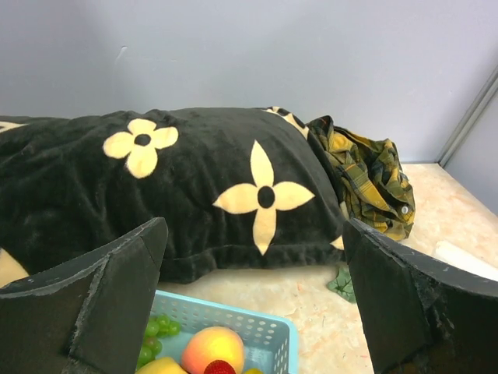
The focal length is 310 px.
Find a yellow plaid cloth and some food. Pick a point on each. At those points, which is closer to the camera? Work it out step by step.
Yellow plaid cloth: pixel (376, 194), depth ≈ 49.6 cm
Food: pixel (215, 343), depth ≈ 36.6 cm
Comparison: 36.6 < 49.6
Closer: food
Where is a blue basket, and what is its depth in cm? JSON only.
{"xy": [268, 335], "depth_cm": 40.9}
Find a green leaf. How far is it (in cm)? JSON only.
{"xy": [341, 284], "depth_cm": 54.1}
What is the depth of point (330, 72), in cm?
70.8
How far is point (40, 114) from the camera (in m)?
0.616
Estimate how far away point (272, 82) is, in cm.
69.2
